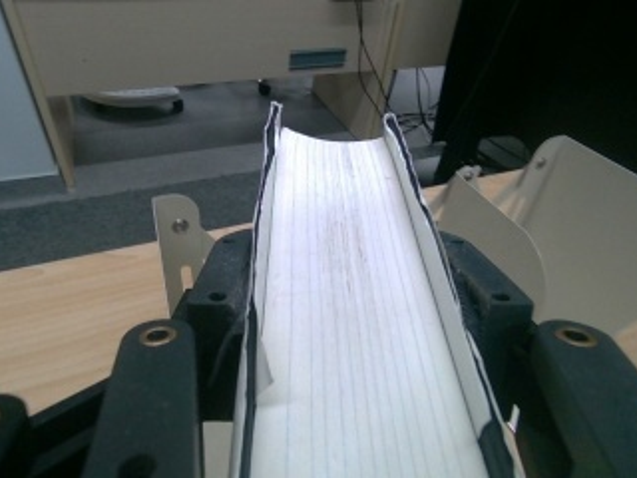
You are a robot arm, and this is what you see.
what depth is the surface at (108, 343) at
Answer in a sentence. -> The surface at (108, 343) has a depth from the camera of 347 millimetres.
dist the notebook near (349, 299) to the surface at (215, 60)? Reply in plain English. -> Straight-line distance, the notebook near (349, 299) to the surface at (215, 60): 1454 millimetres.
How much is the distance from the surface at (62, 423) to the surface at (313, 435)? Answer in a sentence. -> The segment joining the surface at (62, 423) and the surface at (313, 435) has a length of 37 millimetres.
